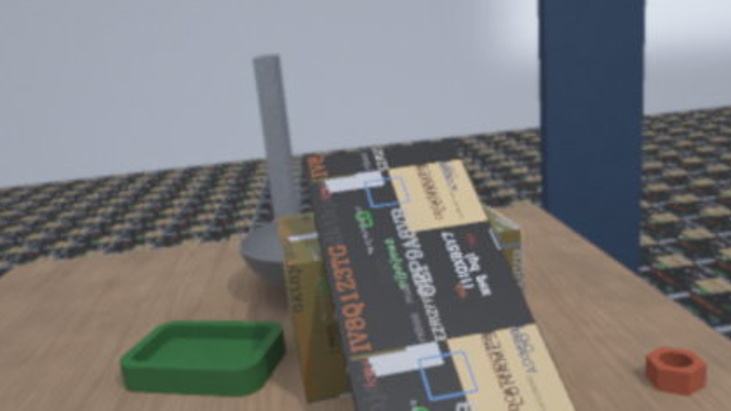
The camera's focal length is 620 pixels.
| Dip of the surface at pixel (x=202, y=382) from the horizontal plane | 90 degrees |
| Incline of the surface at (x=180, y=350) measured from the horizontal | 0 degrees |
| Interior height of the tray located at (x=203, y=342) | 1.1 centimeters |
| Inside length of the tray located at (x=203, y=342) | 8.0 centimeters |
